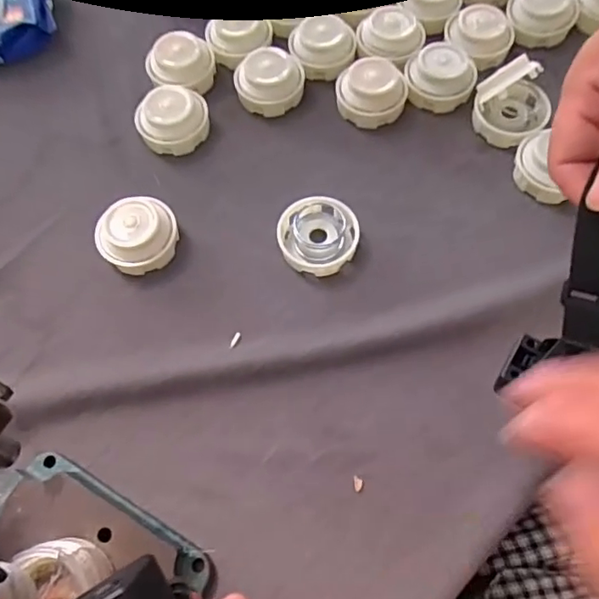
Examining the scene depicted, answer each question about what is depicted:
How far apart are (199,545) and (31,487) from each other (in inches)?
4.50

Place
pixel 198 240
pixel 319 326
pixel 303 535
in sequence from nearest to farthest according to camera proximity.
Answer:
pixel 303 535 < pixel 319 326 < pixel 198 240

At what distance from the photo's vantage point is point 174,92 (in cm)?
47.7

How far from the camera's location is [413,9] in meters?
0.533

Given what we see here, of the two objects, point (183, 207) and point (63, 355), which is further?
point (183, 207)

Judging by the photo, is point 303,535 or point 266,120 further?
point 266,120

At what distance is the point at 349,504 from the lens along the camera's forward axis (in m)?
0.373

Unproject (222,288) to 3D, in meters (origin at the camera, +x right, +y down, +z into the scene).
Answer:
(-0.061, -0.008, 0.444)

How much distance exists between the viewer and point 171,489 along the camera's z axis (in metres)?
0.382

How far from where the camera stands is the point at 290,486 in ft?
1.243

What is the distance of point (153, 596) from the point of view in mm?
209

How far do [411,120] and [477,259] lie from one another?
0.155 metres

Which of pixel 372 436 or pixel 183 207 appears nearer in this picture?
pixel 372 436

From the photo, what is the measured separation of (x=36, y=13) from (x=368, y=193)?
369mm

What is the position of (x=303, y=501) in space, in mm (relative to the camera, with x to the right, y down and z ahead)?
(3, 137, 376)

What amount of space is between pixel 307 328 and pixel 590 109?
238 mm

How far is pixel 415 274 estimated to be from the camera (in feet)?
1.425

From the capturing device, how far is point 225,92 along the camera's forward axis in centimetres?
52.6

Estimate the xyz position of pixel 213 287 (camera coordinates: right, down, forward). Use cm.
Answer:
(-6.9, -1.0, 44.4)

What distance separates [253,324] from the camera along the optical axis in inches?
16.76

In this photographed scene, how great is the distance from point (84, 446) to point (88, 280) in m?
0.133

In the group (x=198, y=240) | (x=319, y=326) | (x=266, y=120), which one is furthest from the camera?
(x=266, y=120)

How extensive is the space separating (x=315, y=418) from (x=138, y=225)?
0.202 meters
